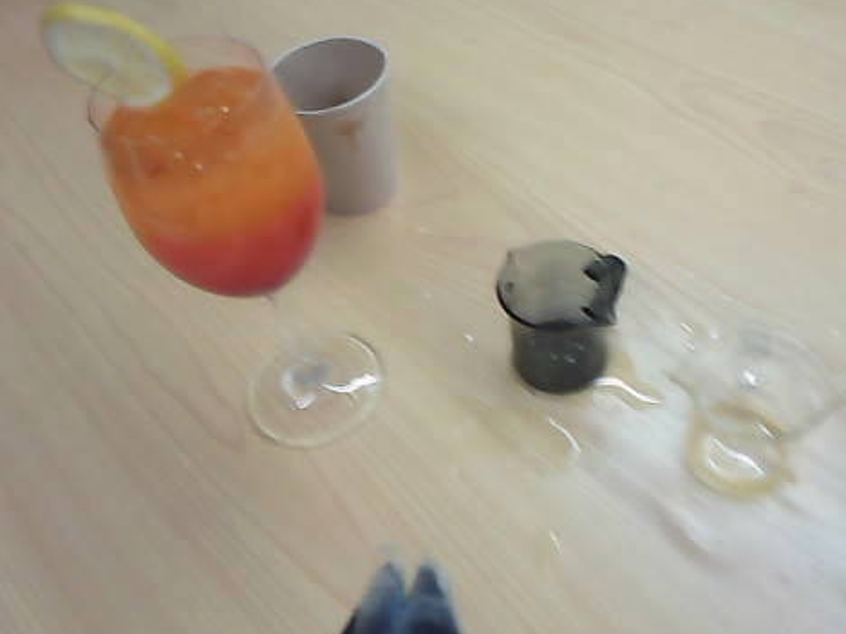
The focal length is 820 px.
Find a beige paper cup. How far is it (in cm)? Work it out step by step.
Location: (335, 76)
Edges: (320, 39), (385, 202)
Apparent size = √((385 − 320)² + (202 − 39)²) = 175 px
True size ≈ 10.9 cm
Distance = focal length × true size ÷ apparent size = 820 × 10.9 ÷ 175 = 51.1 cm
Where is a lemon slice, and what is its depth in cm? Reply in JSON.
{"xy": [98, 44], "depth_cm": 29.8}
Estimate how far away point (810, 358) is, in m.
0.432
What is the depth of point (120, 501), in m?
0.417
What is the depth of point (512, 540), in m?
0.383
